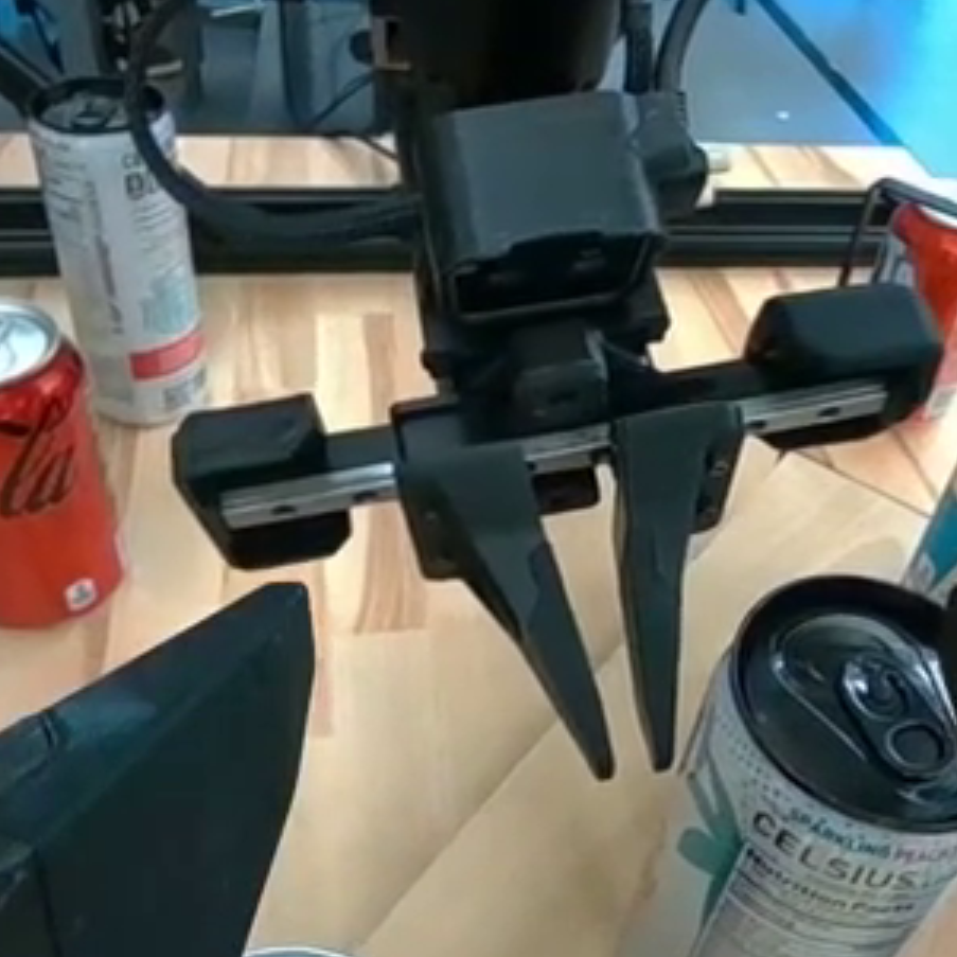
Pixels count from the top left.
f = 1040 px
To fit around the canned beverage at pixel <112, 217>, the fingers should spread 5.8 cm.
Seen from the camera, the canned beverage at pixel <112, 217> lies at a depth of 43.5 cm.
